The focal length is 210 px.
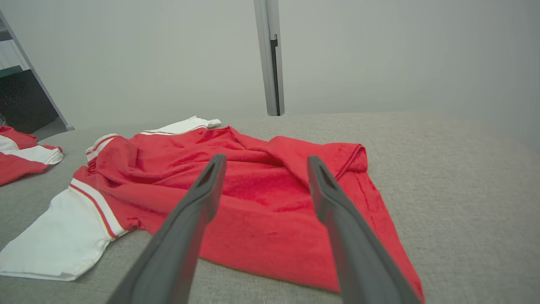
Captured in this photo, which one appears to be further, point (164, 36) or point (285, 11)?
point (164, 36)

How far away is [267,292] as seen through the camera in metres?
0.16

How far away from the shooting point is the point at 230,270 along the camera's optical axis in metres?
0.18

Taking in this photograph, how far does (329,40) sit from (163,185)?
582mm

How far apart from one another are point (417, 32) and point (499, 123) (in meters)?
0.41

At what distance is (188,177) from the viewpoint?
24.2 cm

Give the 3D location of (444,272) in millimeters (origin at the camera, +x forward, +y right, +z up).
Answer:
(155, 138, -97)

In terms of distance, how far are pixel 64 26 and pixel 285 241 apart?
1.03 m

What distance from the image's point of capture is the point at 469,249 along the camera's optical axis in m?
0.17

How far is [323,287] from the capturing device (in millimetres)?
153

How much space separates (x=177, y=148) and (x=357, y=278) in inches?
12.59

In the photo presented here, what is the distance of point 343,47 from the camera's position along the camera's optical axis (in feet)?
1.94

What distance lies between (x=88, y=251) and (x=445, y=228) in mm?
348

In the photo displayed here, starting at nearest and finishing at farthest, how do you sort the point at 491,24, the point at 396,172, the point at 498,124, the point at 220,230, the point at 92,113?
1. the point at 220,230
2. the point at 396,172
3. the point at 491,24
4. the point at 498,124
5. the point at 92,113

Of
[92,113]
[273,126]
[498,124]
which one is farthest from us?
[92,113]

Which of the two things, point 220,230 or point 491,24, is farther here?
point 491,24

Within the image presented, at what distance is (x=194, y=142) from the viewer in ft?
1.15

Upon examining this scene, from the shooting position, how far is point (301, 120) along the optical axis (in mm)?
410

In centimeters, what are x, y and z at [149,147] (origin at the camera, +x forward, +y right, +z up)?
(34.3, -20.3, 0.4)

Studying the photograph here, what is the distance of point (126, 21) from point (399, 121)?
83.5 cm

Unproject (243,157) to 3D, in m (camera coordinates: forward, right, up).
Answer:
(0.268, -0.034, -0.009)

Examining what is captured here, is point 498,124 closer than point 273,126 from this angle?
No

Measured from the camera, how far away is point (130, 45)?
685mm
